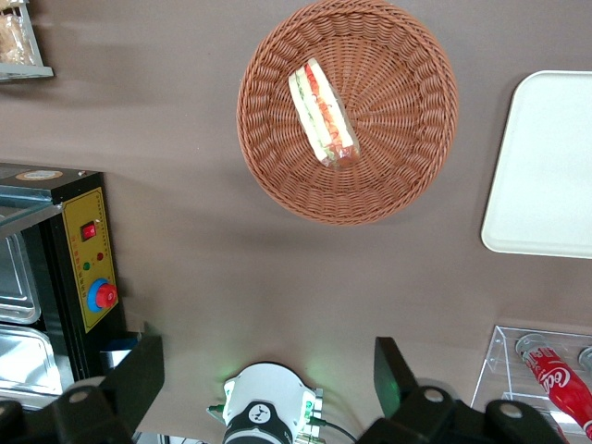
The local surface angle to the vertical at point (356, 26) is 24°.
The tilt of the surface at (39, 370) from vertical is 86°.
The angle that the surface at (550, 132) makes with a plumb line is 90°.
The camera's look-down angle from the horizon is 68°.
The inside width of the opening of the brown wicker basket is 274 mm.
